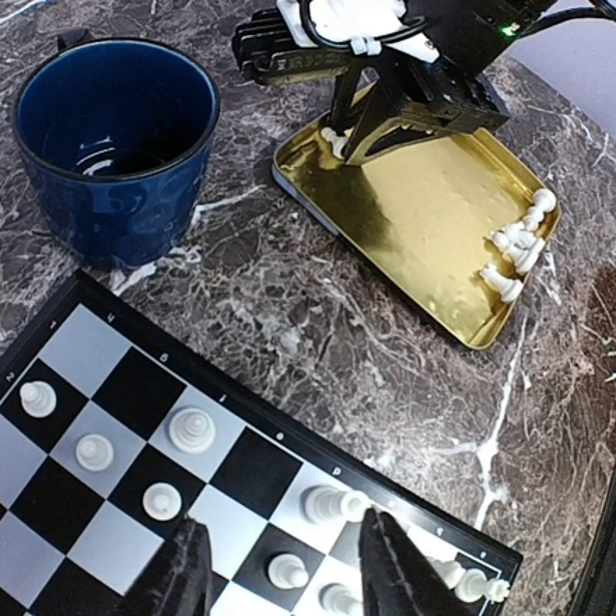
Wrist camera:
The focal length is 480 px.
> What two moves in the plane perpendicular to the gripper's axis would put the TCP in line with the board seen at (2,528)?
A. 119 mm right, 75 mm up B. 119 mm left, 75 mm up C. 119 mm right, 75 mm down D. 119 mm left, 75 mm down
D. 119 mm left, 75 mm down
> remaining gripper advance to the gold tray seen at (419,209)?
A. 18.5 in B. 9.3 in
B. 9.3 in
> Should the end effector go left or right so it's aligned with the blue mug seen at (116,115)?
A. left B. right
A. left
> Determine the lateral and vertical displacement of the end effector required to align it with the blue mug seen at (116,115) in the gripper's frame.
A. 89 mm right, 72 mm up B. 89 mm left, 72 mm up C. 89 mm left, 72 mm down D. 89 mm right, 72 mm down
B. 89 mm left, 72 mm up
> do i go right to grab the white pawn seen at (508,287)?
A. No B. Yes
B. Yes
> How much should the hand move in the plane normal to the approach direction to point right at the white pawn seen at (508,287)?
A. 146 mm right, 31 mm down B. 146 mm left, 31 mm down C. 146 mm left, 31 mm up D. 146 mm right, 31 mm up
A. 146 mm right, 31 mm down
